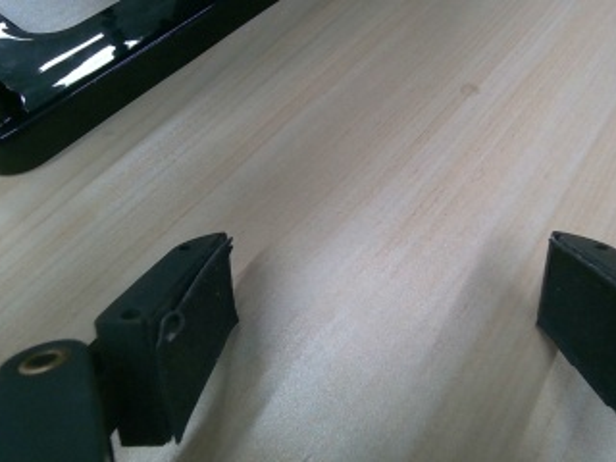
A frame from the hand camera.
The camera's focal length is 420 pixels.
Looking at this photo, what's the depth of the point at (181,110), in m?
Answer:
0.142 meters
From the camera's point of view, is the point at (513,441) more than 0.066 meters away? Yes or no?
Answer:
yes
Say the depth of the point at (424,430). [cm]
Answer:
8.9 centimeters
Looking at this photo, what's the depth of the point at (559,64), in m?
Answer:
0.142 meters
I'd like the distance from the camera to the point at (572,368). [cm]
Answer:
9.2 centimeters
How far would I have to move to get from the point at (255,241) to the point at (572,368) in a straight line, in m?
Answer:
0.085 meters
